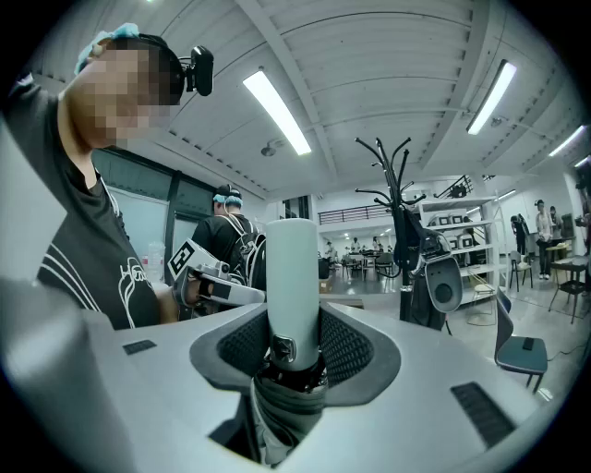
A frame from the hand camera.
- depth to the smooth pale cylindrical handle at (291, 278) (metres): 0.082
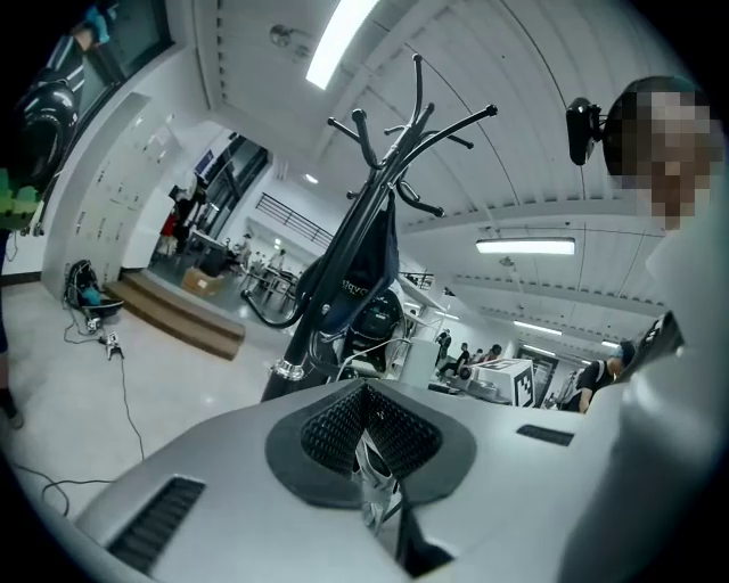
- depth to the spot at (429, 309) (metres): 3.519
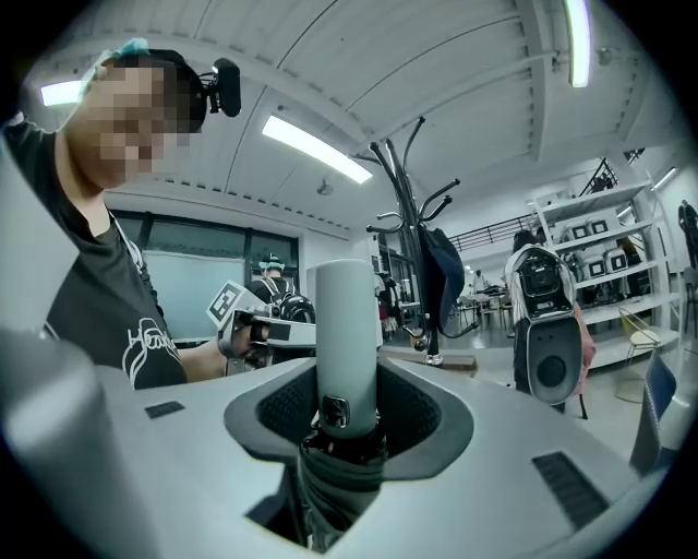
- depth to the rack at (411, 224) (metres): 0.440
